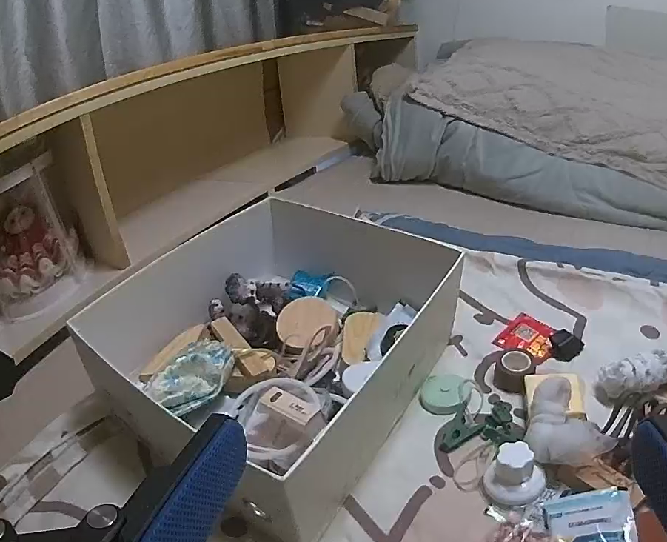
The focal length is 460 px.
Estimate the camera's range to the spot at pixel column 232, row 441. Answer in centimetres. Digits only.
10.8
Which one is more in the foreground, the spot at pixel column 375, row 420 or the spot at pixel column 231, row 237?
spot at pixel column 375, row 420
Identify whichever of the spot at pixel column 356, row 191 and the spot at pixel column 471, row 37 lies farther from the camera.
spot at pixel column 471, row 37
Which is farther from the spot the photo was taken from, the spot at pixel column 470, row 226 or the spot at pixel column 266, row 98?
spot at pixel column 266, row 98
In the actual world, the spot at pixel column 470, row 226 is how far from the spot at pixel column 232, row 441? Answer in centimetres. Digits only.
68.9
